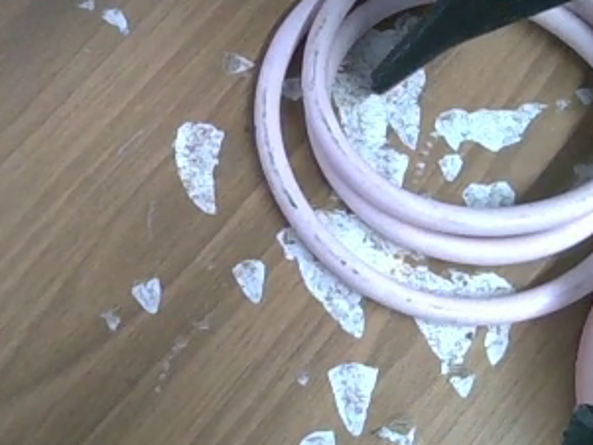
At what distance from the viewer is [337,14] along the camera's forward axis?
0.704 ft

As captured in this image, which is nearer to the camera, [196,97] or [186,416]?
[186,416]

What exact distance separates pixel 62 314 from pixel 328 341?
2.73 inches

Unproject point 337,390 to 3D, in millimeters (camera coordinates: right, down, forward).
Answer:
(10, 42, 200)

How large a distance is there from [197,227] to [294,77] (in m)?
0.05

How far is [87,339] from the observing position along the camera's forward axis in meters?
0.20

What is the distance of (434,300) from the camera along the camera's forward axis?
7.98 inches

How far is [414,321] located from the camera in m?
0.21

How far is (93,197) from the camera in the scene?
0.21m

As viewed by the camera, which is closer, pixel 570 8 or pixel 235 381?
pixel 235 381

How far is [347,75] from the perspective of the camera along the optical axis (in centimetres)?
22.4

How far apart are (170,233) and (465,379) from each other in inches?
3.30

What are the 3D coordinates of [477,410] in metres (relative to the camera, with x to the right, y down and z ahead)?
(0.044, 0.046, 0.202)

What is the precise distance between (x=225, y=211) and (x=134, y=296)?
0.109 ft

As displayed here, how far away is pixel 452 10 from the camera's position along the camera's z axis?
178mm

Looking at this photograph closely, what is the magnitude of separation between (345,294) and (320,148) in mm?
39

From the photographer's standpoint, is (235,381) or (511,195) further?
(511,195)

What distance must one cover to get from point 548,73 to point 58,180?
0.14 m

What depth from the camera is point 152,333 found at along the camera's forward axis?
7.85 inches

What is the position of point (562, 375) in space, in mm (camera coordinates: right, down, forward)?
(65, 38, 206)

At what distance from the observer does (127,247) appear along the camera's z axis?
0.20m
